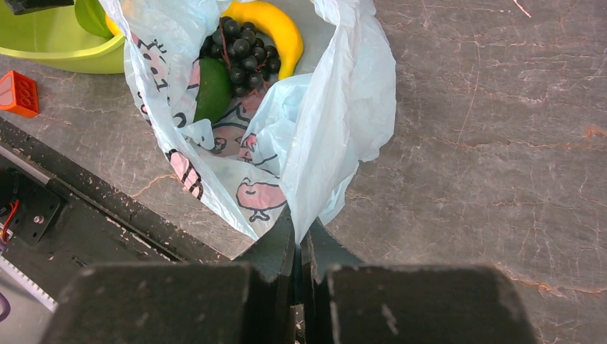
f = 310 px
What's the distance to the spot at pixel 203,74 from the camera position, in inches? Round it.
13in.
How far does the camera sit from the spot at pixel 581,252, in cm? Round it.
26cm.
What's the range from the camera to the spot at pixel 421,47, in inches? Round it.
13in.
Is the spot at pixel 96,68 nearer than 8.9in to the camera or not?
Nope.
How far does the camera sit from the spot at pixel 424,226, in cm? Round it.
30cm.
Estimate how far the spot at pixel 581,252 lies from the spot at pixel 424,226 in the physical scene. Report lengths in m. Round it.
0.13m.
